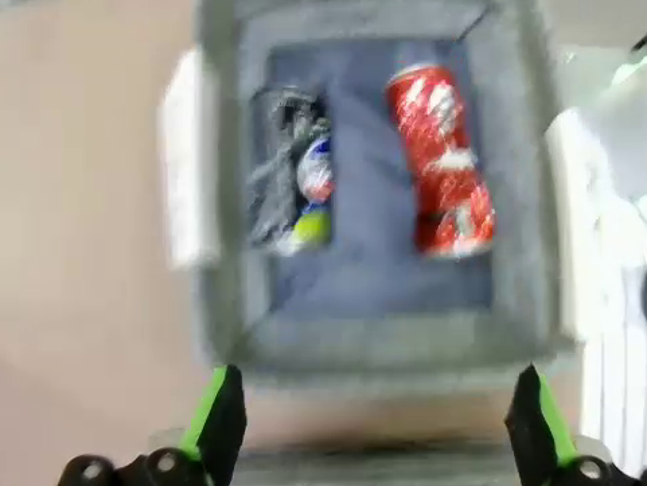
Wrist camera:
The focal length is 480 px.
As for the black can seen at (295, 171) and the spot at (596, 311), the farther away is the black can seen at (295, 171).
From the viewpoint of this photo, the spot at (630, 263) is 41.9 centimeters away.
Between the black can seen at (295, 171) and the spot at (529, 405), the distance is 27.6 centimeters.
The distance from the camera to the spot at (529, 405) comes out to 11.7 centimeters.
